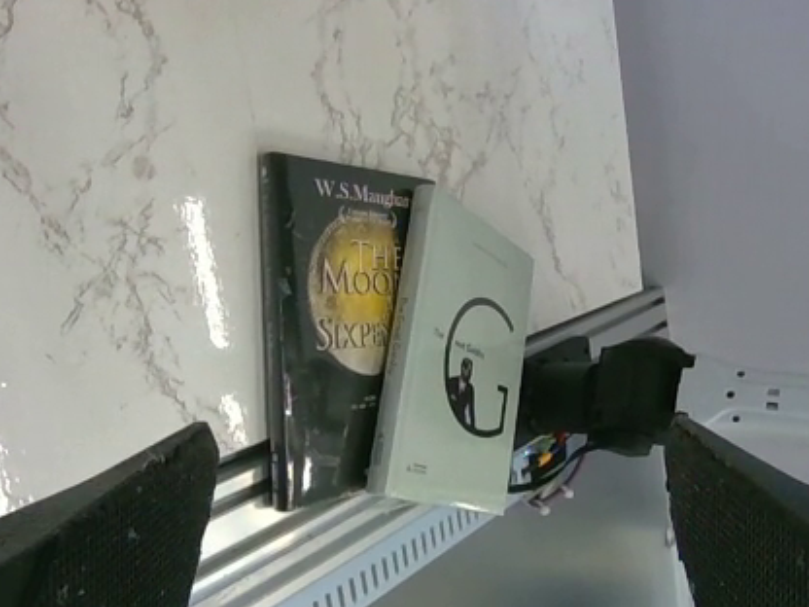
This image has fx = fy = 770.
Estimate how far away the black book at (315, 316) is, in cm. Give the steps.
Physical size ≈ 22.0 cm
Edge pixels: (281, 509), (343, 166)
Size in the image = √((343 − 281)² + (509 − 166)²) = 349 px
Distance = focal length × physical size ÷ size in the image = 770 × 22.0 ÷ 349 = 48.5 cm
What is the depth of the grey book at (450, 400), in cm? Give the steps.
Physical size ≈ 21.3 cm
Edge pixels: (434, 502), (480, 220)
Size in the image = √((480 − 434)² + (502 − 220)²) = 286 px
Distance = focal length × physical size ÷ size in the image = 770 × 21.3 ÷ 286 = 57.3 cm
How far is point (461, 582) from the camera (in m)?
0.612
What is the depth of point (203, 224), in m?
0.436
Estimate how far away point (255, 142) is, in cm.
46.5
